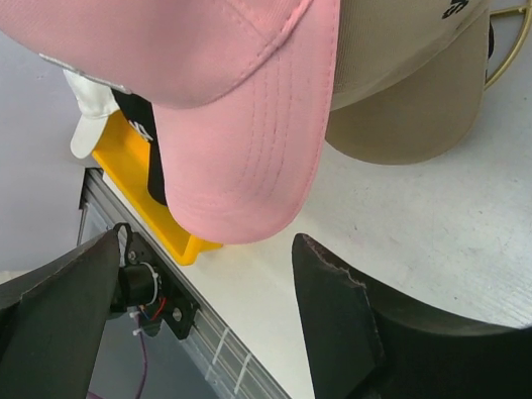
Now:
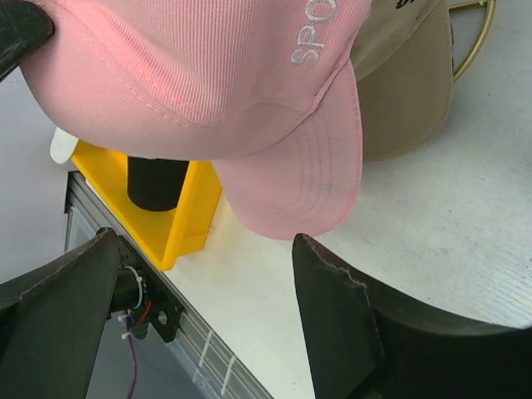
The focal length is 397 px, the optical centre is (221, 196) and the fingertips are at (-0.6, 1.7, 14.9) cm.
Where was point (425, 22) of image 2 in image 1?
[464, 33]
